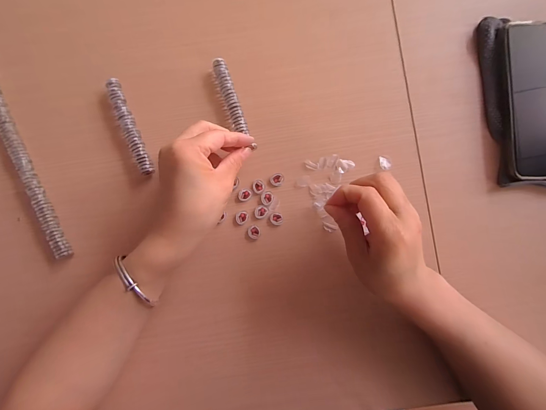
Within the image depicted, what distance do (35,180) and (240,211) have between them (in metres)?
0.223

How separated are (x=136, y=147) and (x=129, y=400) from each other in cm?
26.1

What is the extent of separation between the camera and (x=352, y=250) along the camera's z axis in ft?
0.786

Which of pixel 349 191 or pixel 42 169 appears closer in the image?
pixel 349 191

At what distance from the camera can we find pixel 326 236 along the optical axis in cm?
30.0

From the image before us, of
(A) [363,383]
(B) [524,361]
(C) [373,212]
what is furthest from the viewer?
(A) [363,383]

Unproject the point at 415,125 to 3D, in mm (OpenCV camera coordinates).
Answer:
(155, -86, 306)

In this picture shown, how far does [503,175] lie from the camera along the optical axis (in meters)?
0.293

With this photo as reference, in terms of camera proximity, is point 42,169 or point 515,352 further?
point 42,169

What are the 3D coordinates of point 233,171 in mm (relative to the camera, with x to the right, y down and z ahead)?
(-37, -31, 264)

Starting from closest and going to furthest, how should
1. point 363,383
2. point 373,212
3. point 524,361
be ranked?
point 373,212 → point 524,361 → point 363,383

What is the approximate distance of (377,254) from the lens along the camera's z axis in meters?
0.217

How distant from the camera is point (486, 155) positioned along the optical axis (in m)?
0.303

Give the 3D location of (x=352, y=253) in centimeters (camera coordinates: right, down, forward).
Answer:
(6.8, 4.2, 24.1)

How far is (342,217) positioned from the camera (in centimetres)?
23.8

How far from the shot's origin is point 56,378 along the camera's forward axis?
8.89 inches

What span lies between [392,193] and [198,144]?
0.526 ft

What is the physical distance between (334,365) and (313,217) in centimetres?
15.6

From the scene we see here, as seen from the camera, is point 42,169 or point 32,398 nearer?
point 32,398

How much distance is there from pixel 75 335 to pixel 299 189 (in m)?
0.241

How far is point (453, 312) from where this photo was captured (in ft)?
0.779

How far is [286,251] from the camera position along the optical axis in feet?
0.995

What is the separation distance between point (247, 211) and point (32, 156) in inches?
9.62
